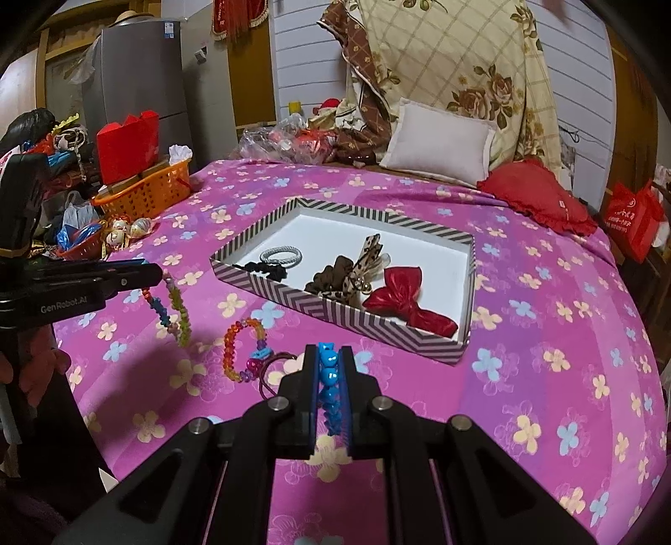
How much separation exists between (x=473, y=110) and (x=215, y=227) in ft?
3.438

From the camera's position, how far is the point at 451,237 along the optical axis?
1.198 ft

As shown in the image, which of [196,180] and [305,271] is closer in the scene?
[305,271]

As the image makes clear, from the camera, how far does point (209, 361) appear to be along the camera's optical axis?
24.4cm

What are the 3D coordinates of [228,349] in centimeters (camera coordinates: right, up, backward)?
(-9.9, -6.5, -24.9)

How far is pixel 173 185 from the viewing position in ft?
1.997

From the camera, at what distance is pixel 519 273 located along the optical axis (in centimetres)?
32.7

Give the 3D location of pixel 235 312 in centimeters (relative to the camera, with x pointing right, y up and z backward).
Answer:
(-10.7, -3.2, -29.6)

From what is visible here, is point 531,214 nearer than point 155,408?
No

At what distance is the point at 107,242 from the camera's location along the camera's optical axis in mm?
440

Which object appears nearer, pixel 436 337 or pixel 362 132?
pixel 436 337

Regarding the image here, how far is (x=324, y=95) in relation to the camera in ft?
3.345

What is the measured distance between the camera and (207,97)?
1280mm

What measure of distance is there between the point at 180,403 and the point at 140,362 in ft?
0.290

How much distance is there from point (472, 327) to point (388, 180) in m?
0.497

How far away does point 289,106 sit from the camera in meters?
1.083

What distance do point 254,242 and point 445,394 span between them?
0.342 metres
